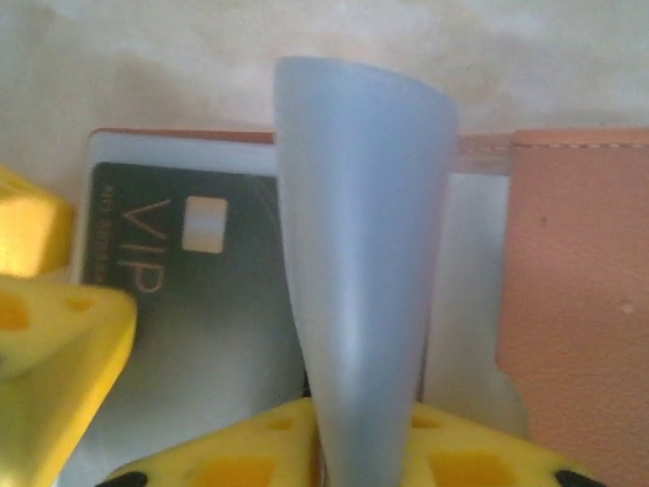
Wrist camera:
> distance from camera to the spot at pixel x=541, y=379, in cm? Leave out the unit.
8.8
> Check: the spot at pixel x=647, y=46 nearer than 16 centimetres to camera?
Yes
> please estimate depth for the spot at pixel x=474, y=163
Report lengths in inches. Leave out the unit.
3.7
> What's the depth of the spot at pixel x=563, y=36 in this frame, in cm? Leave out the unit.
9.3
